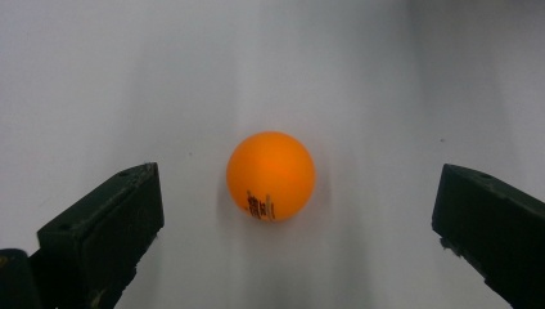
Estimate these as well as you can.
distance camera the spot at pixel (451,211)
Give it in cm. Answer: 7.9 cm
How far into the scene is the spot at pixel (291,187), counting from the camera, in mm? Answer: 114 mm
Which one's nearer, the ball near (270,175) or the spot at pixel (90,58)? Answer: the ball near (270,175)
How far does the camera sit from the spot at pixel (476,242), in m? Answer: 0.072 m
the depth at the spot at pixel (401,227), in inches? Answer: 5.4 in
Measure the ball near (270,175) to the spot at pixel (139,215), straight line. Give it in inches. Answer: 2.1 in
